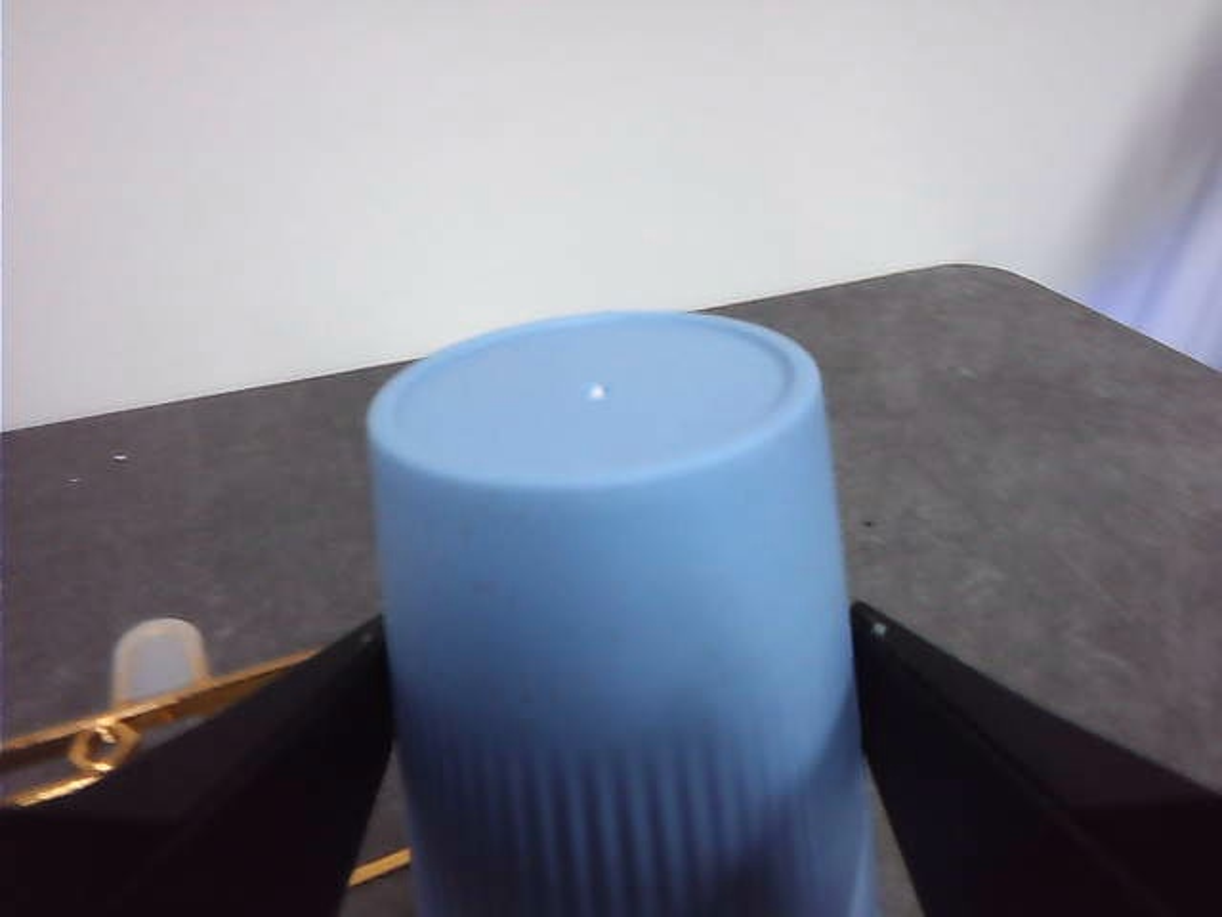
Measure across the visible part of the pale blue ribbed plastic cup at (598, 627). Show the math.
True size ≈ 5.7 cm
Edges: (390, 649), (846, 603)
Apparent size = √((846 − 390)² + (649 − 603)²) = 458 px
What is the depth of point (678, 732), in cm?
9.3
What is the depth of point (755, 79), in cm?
60.6
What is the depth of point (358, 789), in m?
0.111
